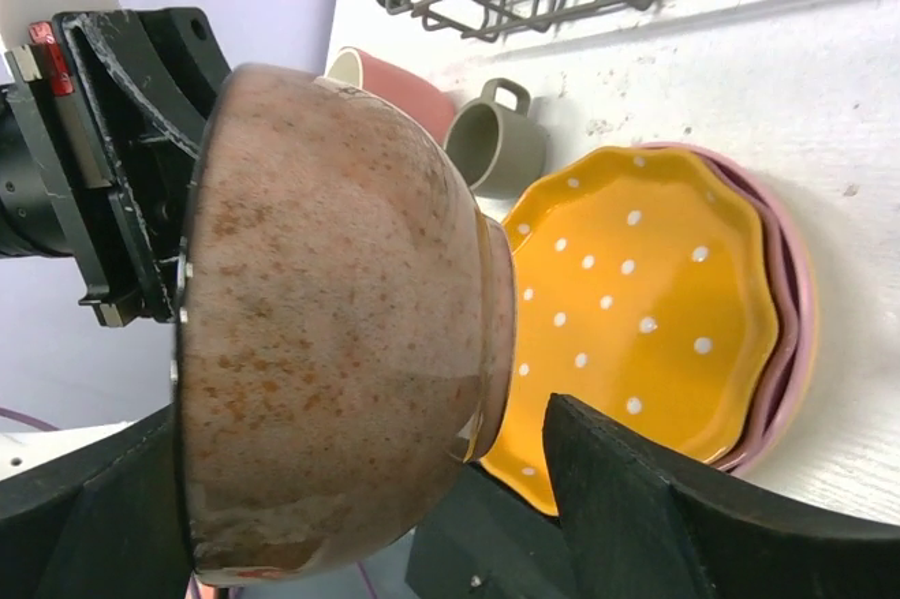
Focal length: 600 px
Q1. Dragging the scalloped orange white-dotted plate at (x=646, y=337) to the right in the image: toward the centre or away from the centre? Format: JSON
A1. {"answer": "away from the centre"}

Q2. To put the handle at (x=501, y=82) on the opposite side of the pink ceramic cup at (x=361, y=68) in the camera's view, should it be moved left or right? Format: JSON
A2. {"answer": "left"}

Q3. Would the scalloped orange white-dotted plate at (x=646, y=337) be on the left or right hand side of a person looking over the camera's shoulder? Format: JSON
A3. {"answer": "right"}

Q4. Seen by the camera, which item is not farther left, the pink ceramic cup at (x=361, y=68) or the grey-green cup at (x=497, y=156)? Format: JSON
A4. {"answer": "the grey-green cup"}

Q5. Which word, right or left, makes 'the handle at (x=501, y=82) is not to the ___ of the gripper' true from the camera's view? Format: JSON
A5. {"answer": "left"}

